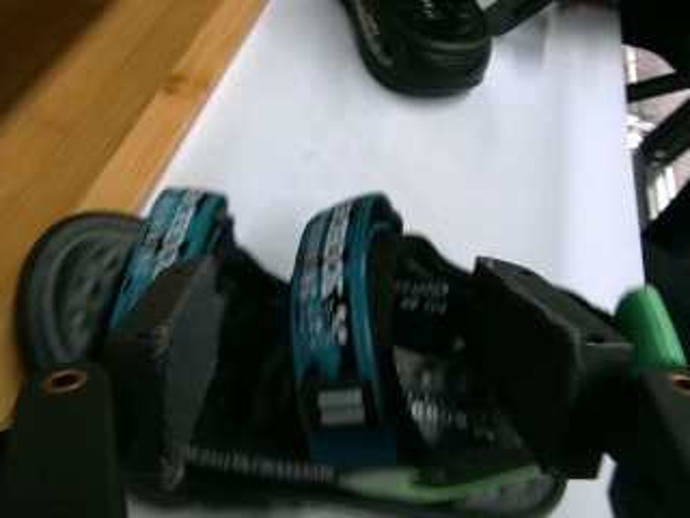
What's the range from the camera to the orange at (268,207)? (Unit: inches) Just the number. no orange in view
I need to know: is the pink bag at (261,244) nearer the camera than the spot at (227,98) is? not in this picture
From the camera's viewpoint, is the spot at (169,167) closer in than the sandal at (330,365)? no
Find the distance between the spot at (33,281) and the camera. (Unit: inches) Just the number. 5.3
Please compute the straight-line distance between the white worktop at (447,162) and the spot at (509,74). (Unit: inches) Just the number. 3.9
